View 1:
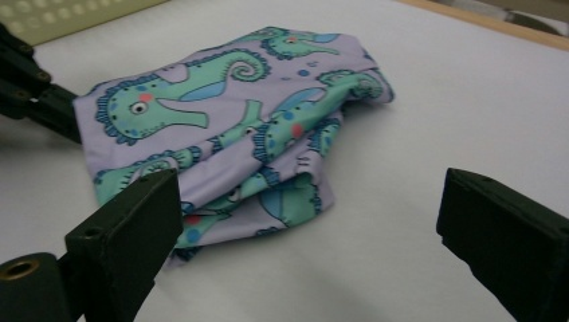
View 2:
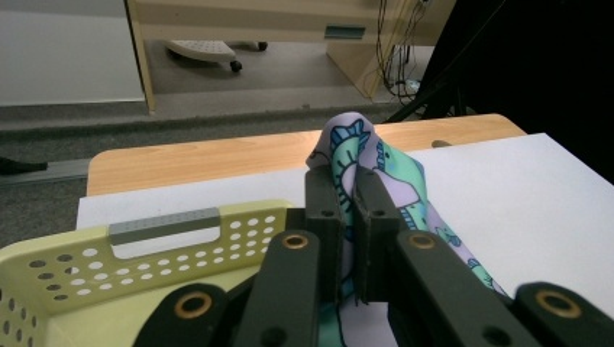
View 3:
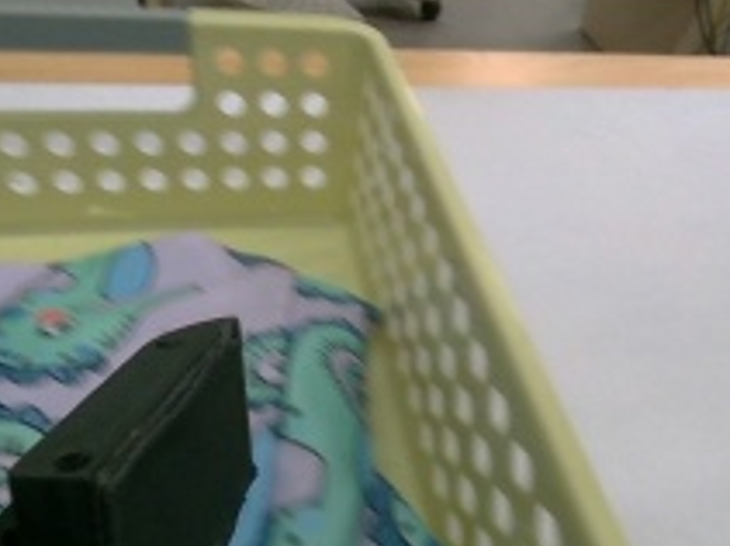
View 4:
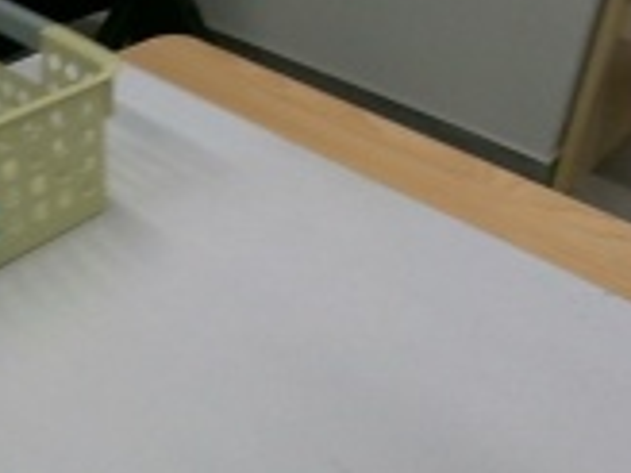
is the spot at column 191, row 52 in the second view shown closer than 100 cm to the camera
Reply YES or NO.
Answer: NO
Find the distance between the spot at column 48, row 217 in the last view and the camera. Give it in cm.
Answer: 40.1 cm
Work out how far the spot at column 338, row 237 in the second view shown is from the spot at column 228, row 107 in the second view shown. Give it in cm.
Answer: 151.4 cm
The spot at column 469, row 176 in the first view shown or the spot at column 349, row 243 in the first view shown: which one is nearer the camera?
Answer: The spot at column 469, row 176 in the first view shown
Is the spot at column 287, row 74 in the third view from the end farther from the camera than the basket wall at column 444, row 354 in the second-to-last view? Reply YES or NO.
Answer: YES
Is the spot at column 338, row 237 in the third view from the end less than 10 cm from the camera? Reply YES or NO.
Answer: YES
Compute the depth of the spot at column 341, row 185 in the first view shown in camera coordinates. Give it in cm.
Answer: 19.5 cm
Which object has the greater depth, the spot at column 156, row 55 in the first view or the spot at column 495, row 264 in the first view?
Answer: The spot at column 156, row 55 in the first view
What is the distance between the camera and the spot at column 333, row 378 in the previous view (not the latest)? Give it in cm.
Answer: 21.3 cm
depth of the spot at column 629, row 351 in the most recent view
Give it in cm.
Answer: 38.3 cm
